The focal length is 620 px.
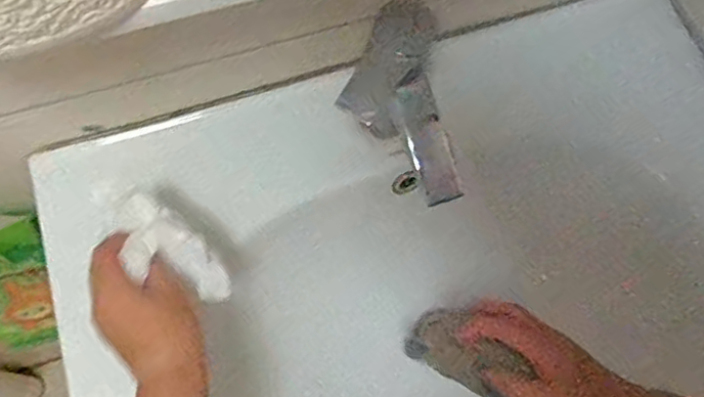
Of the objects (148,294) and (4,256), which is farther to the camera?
(4,256)

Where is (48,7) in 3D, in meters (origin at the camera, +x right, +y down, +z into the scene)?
(-0.132, -0.083, 0.269)

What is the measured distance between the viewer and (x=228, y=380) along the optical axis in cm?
64.2

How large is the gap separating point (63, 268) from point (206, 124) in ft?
0.63

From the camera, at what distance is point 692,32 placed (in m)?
0.65

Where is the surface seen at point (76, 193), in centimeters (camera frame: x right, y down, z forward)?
(-26.2, -0.4, 58.7)

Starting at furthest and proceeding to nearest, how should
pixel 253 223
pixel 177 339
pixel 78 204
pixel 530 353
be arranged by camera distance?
pixel 253 223 > pixel 78 204 > pixel 530 353 > pixel 177 339

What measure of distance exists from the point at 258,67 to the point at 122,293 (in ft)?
0.95

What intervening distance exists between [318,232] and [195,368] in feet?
0.91

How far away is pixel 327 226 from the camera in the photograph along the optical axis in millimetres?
678

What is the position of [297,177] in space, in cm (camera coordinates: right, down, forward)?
(-5.9, -2.3, 66.4)

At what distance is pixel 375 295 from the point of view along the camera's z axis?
2.261 feet

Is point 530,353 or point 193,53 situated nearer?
point 530,353

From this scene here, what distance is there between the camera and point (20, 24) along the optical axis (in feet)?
0.89

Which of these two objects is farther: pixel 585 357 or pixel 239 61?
pixel 239 61

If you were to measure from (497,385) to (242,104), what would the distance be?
1.203 feet

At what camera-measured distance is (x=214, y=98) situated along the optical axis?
2.074 ft

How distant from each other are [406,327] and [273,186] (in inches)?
8.44

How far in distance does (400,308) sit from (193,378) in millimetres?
318

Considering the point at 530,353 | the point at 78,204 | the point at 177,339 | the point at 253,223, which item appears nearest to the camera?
the point at 177,339

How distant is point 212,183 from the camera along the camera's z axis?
2.117ft

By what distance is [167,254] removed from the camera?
0.47 metres

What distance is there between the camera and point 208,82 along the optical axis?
629 millimetres
